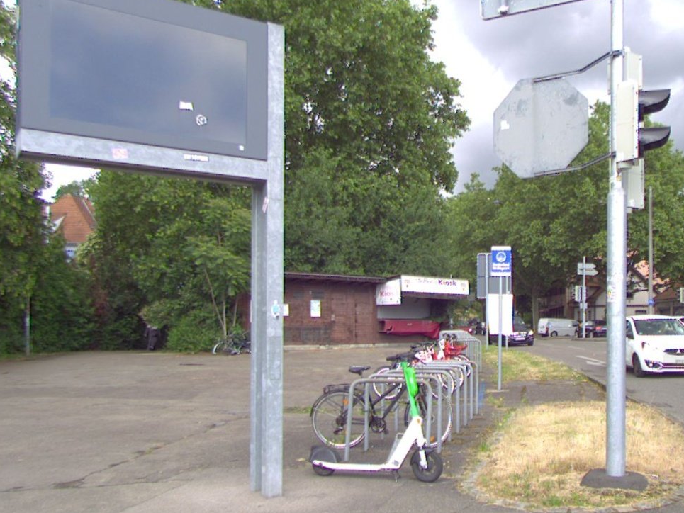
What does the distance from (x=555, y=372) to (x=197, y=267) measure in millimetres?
14140

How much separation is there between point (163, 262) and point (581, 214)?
37443mm

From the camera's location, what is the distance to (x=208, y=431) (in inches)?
380

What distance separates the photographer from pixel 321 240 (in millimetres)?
28434

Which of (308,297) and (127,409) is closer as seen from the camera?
(127,409)

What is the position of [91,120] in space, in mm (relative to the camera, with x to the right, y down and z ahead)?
(-1782, -925, 5287)

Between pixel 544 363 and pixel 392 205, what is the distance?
1545 centimetres

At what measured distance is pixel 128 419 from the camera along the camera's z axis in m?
10.8

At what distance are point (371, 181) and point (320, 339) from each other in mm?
9048

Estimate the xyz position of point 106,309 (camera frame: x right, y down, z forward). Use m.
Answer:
(-11.22, 2.54, 34.74)

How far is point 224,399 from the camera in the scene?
13.8 meters

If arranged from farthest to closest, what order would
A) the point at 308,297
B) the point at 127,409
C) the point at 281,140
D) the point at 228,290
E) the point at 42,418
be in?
the point at 308,297 → the point at 228,290 → the point at 127,409 → the point at 42,418 → the point at 281,140

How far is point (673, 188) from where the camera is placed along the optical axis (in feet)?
188

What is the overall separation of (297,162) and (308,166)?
165 inches

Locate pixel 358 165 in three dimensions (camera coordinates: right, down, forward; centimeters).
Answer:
(81, -408, 3330)

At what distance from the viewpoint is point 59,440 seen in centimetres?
894

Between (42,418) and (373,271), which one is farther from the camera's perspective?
(373,271)

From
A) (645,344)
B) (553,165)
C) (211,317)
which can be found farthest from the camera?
(211,317)

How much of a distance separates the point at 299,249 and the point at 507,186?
48572 millimetres

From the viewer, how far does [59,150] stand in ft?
16.9

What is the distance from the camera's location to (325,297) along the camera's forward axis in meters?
27.5

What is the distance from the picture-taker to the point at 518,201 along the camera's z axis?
2422 inches

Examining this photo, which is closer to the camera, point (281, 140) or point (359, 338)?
point (281, 140)
